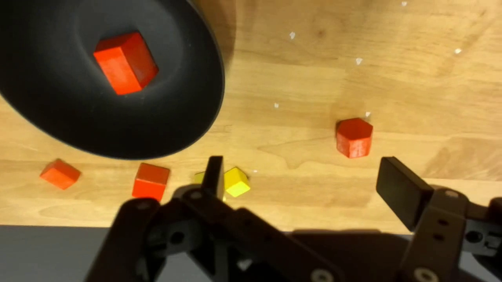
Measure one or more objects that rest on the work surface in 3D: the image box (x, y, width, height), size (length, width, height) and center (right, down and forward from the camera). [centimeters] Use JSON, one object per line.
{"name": "red hexagonal block", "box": [336, 118, 37, 40], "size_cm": [3.7, 2.7, 3.7], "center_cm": [11.2, -0.7, 32.1]}

